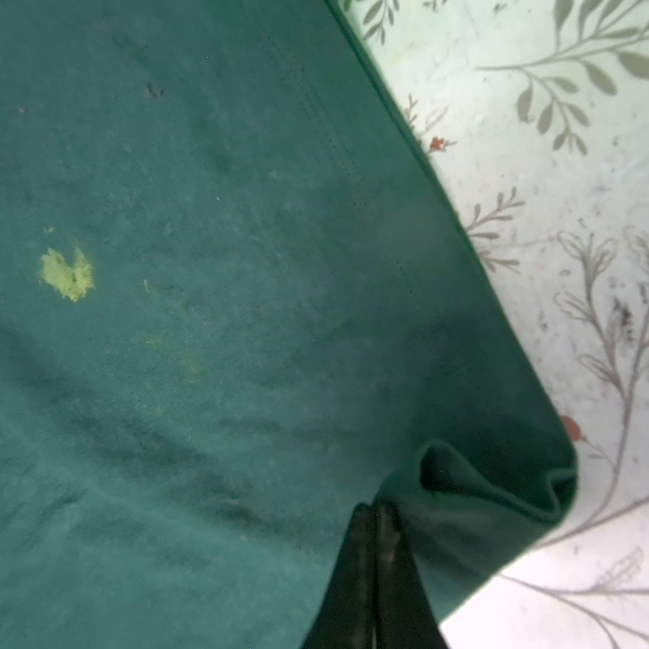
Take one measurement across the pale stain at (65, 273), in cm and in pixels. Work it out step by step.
Physical size ≈ 1.8 cm
Edge pixels: (53, 287), (84, 253)
Size in pixels = √((84 − 53)² + (287 − 253)²) = 46 px
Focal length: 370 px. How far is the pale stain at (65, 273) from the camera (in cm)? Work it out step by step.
Depth = focal length × physical size / size in pixels = 370 × 1.8 / 46 = 14.5 cm
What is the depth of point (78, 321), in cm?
13.7
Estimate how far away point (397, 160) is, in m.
0.117
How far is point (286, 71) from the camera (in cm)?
12.3
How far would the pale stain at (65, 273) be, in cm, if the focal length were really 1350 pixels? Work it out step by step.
Depth = focal length × physical size / size in pixels = 1350 × 1.8 / 46 = 52.8 cm
